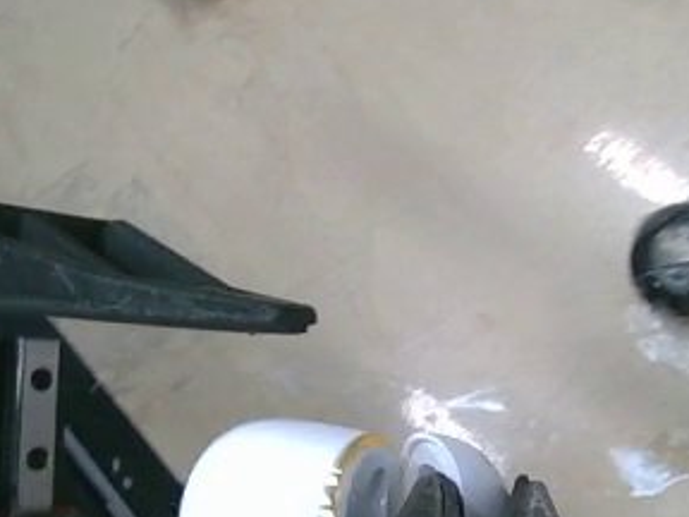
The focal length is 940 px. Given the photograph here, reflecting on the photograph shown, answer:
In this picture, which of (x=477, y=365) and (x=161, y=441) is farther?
(x=161, y=441)

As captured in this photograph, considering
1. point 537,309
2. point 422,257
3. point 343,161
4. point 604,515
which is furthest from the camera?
point 343,161

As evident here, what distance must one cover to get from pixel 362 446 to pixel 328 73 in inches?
12.38

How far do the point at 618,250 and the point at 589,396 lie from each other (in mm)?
55

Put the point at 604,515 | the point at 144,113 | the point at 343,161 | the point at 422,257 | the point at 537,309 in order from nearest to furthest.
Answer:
1. the point at 604,515
2. the point at 537,309
3. the point at 422,257
4. the point at 343,161
5. the point at 144,113

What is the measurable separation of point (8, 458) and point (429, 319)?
0.587 feet

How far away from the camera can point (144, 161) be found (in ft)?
1.611

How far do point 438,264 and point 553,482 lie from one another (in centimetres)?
10.1

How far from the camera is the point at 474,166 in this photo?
15.12 inches

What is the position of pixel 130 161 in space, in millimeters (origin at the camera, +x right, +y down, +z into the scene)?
(-104, -46, 497)

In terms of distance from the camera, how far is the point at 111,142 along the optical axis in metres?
0.508

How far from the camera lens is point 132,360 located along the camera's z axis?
18.12 inches

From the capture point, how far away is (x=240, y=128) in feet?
1.510

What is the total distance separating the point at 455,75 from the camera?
1.315ft

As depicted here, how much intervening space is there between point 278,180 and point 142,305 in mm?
251

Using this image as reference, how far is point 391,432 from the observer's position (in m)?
0.372

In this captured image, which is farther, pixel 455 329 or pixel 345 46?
pixel 345 46

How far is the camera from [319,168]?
0.428 meters

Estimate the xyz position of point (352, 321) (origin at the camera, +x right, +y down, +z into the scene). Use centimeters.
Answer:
(0.4, 2.7, 39.6)

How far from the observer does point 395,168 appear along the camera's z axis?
40.5cm

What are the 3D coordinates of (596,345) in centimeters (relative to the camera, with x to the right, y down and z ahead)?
(9.1, 3.1, 33.4)

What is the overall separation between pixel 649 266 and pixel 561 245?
50 mm

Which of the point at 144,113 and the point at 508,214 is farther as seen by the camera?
the point at 144,113
